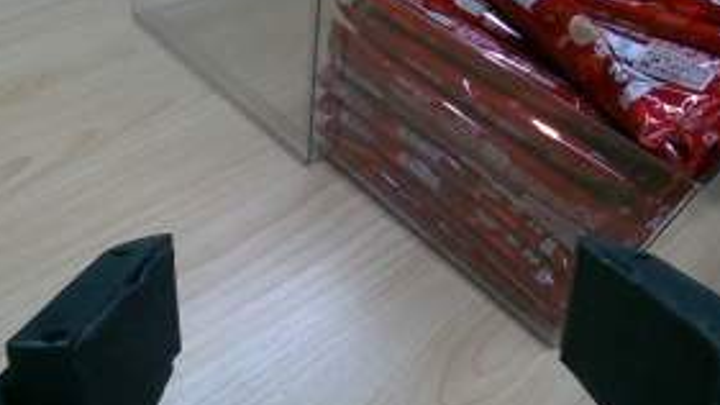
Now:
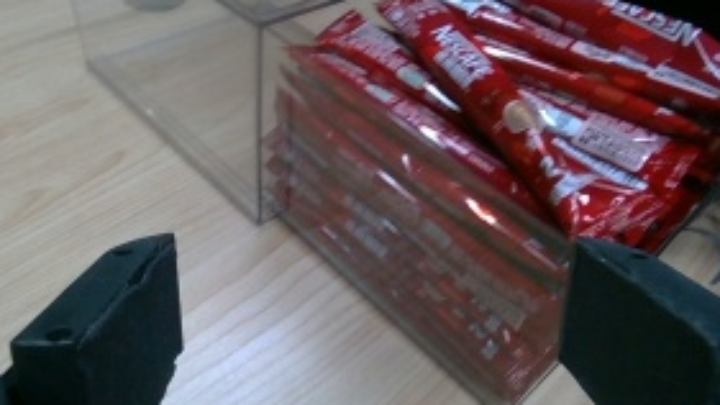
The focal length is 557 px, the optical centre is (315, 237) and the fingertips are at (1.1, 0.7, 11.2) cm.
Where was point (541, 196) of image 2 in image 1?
[608, 105]
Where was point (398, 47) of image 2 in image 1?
out of view
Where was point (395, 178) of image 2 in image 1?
[453, 102]
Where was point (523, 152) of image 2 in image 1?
[590, 62]
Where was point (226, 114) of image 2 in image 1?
[275, 62]
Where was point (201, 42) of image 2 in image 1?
out of view
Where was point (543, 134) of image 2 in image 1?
[609, 47]
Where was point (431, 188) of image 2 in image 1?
[491, 110]
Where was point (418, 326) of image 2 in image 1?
[469, 259]
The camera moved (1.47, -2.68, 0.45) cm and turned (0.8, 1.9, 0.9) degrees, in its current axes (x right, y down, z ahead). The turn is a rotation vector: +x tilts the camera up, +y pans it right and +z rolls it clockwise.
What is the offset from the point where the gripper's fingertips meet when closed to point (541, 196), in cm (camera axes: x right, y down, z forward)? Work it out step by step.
Same point in image 1: (608, 105)
Lens distortion: small
Corrected for the turn = (608, 105) rotated by (-0.8, -1.9, -0.9) degrees = (582, 111)
Disparity in y = 111 - 196 = -85 px
Pixels from centre = 111 - 237 = -126 px
Depth = (focal length * move down - pixels from centre * move ahead) / disparity = (557 * (-2.68) - (-126) * 0.45) / (-85) = (-1492.76 - (-56.7)) / (-85) = -1436.06 / (-85) = 16.9 cm
Right of the camera = (x - centre x) * depth / focal length = (541 - 315) * 16.9 / 557 = 6.9 cm
Down from the camera = (y - centre y) * depth / focal length = (196 - 237) * 16.9 / 557 = -1.2 cm
Offset = (right, down, depth) - fingertips = (6.9, -1.2, 16.9) - (1.1, 0.7, 11.2) = (5.8, -1.9, 5.7) cm
Between the fingers? no
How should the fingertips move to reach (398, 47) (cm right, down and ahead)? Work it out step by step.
Same point in image 1: out of view, so can't triangulate
Estimated depth ~ 22.7 cm
Right of the camera = (x - centre x) * depth / focal length = (398 - 315) * 22.7 / 557 = 3.4 cm
Down from the camera = (y - centre y) * depth / focal length = (47 - 237) * 22.7 / 557 = -7.7 cm
Offset = (right, down, depth) - fingertips = (3.4, -7.7, 22.7) - (1.1, 0.7, 11.2) = (2.3, -8.4, 11.5) cm
Between the fingers? no
